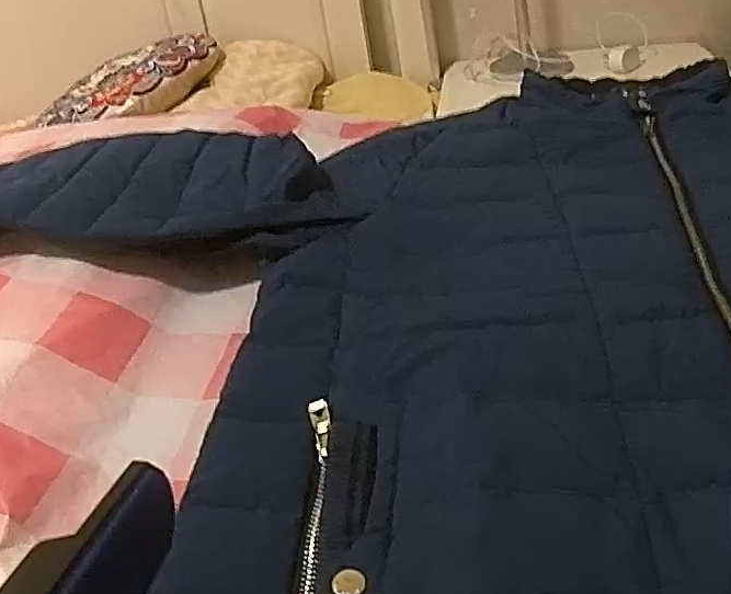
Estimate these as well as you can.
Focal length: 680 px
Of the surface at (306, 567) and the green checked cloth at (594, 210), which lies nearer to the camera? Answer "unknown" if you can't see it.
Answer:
unknown
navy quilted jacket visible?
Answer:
yep
